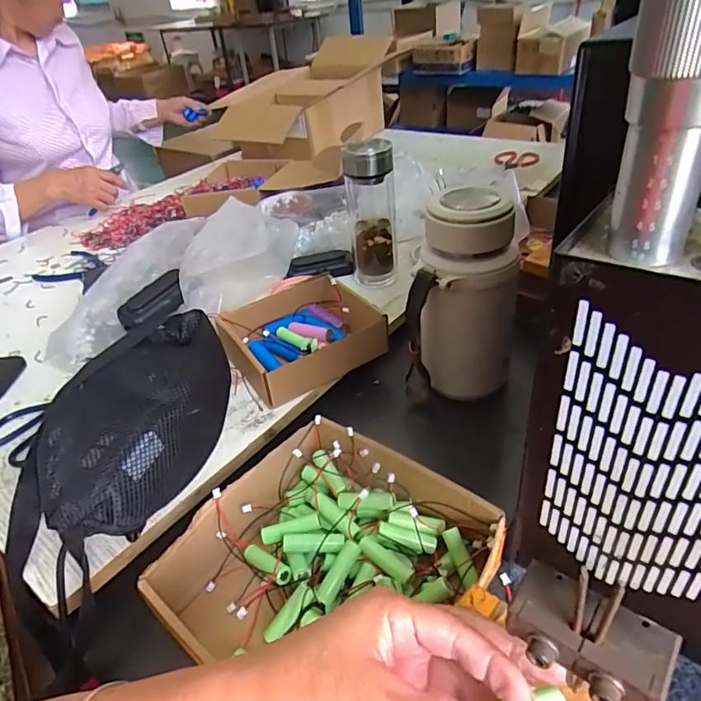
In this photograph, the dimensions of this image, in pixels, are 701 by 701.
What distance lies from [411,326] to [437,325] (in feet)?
0.117

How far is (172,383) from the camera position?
0.484 m

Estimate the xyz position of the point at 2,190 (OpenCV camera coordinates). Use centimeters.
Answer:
(-71.3, -32.9, 105.1)

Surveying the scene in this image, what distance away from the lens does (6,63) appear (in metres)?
1.090

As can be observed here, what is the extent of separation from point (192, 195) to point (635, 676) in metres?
0.970

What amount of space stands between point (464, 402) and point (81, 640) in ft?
1.393

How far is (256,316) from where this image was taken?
2.093 feet

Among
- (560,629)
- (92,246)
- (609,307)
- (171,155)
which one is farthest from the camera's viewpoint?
(171,155)

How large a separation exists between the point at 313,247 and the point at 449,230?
357mm

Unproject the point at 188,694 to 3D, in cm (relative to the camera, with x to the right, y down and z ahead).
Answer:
(-7.3, 15.5, 23.1)

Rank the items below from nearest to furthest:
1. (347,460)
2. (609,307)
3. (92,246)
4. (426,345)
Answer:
(609,307) → (347,460) → (426,345) → (92,246)

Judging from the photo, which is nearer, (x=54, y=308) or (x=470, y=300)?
(x=470, y=300)

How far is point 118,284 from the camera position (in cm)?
71.8

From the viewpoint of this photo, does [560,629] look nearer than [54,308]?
Yes

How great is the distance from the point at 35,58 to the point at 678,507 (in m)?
1.443

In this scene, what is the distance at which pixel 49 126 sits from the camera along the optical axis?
1.143 meters

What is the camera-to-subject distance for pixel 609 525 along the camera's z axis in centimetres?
16.5

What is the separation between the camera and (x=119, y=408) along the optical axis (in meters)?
0.472

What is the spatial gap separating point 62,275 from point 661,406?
0.952 meters

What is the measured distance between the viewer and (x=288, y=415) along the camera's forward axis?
1.818 feet

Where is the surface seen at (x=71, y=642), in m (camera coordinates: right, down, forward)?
(-0.232, 0.243, 0.427)

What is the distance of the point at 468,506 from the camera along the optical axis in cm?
40.0

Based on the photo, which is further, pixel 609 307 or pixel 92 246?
pixel 92 246
